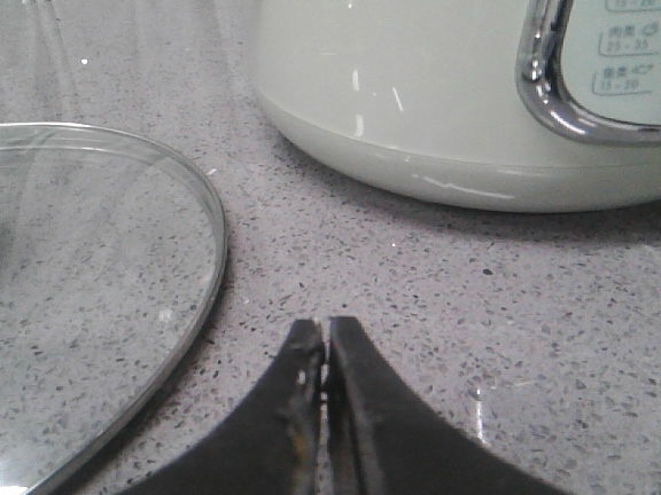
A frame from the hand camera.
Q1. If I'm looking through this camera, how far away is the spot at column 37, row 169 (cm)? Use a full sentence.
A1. The photo places the spot at column 37, row 169 at a depth of 28.4 cm.

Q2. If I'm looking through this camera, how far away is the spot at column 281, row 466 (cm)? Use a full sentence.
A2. The photo places the spot at column 281, row 466 at a depth of 6.3 cm.

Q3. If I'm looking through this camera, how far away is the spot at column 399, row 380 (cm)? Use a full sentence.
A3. The photo places the spot at column 399, row 380 at a depth of 8.7 cm.

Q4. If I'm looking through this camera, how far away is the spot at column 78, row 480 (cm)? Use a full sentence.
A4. The photo places the spot at column 78, row 480 at a depth of 15.0 cm.

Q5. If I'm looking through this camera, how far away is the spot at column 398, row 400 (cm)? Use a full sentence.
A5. The photo places the spot at column 398, row 400 at a depth of 8.0 cm.

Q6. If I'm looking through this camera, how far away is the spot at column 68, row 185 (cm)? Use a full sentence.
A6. The photo places the spot at column 68, row 185 at a depth of 27.1 cm.

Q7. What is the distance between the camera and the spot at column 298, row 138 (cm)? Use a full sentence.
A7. From the viewpoint of this photo, the spot at column 298, row 138 is 23.6 cm away.

